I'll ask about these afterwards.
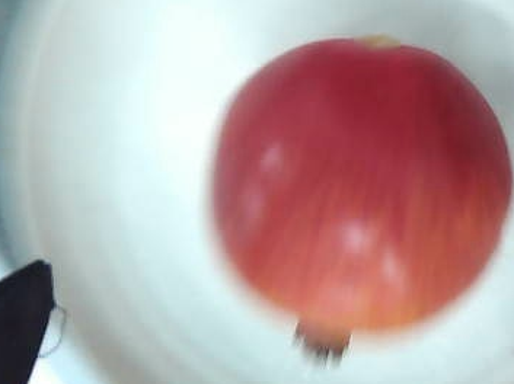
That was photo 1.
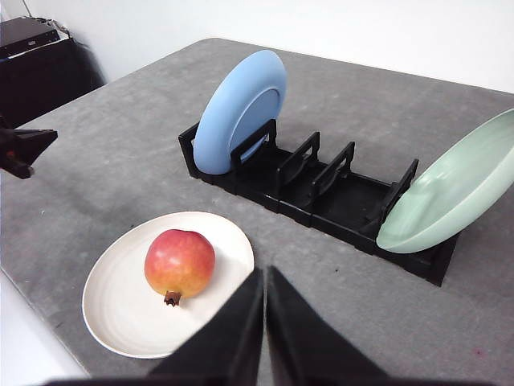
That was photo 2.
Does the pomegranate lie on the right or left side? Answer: Left
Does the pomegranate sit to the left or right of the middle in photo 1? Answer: Right
